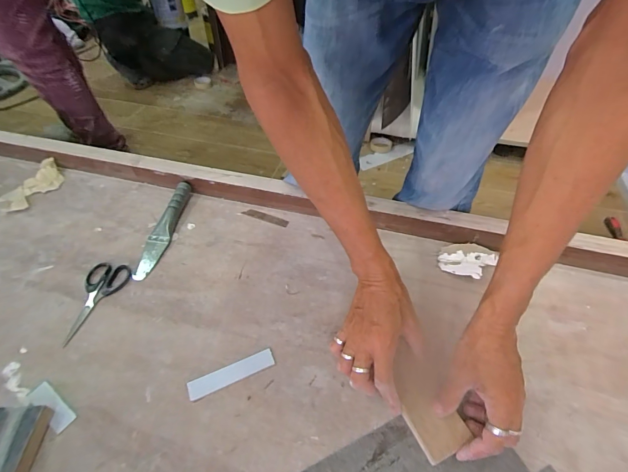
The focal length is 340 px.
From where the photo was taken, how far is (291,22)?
0.289 m

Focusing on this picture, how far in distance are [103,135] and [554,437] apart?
1308 mm

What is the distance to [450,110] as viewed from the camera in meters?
0.457

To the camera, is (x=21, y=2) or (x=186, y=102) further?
(x=186, y=102)

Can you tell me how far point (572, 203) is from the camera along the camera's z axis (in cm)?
27.3

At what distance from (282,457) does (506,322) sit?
276 mm

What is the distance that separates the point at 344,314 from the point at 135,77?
185.4cm

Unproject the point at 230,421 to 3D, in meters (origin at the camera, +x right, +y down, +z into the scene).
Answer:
(-0.098, 0.218, 0.400)

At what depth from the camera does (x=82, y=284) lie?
0.524m

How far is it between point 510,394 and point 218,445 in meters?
0.314

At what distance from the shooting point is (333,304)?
1.639ft

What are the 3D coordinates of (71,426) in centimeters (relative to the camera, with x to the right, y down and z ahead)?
(-28.1, 22.1, 39.5)

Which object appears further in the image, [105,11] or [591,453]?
[105,11]

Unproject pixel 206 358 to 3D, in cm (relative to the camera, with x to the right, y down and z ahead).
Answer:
(-14.1, 16.1, 44.8)

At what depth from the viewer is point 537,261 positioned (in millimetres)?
304

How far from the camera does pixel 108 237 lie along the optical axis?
594 mm

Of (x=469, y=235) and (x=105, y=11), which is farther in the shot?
(x=105, y=11)

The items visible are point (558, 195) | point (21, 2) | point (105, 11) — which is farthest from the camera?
point (105, 11)

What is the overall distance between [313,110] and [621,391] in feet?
1.659

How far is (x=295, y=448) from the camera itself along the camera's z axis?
0.381m

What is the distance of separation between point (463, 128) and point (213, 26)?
6.435ft

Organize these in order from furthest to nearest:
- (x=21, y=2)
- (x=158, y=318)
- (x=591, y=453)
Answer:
(x=21, y=2)
(x=158, y=318)
(x=591, y=453)

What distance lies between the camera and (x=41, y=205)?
0.650 meters
